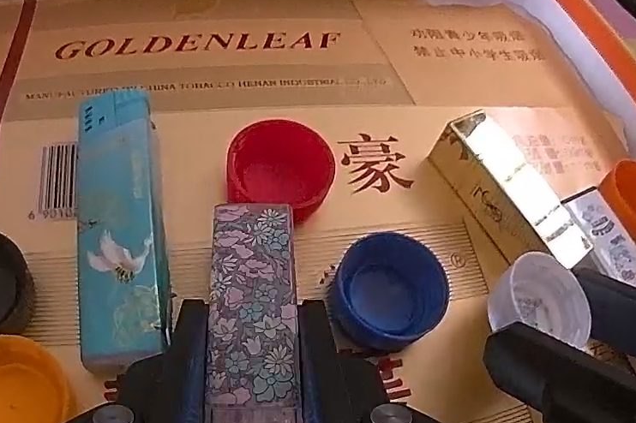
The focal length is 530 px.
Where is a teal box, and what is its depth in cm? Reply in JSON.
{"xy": [121, 240], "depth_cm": 12.9}
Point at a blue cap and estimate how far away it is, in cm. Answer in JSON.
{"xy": [387, 294], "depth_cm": 13.7}
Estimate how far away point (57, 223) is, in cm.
14.1
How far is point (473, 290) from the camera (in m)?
0.146
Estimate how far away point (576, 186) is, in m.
0.175
